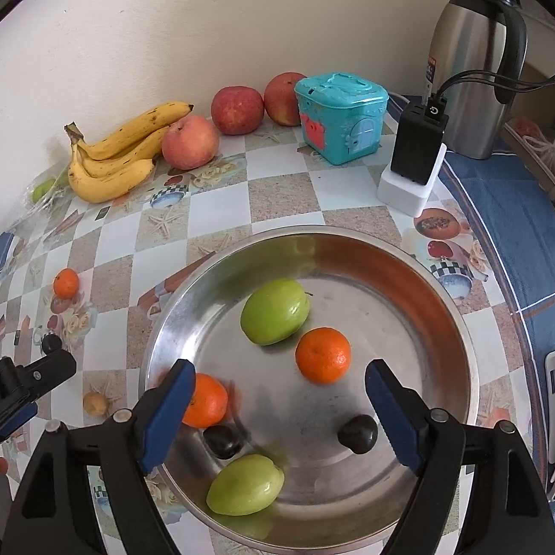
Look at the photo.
- front-most of the orange at pixel (323, 351), the steel kettle: the orange
- true distance the tangerine at pixel (67, 282) to the orange at pixel (323, 351): 280 mm
- the steel bowl distance to camera: 136 mm
- the orange at pixel (323, 351) real width: 35 mm
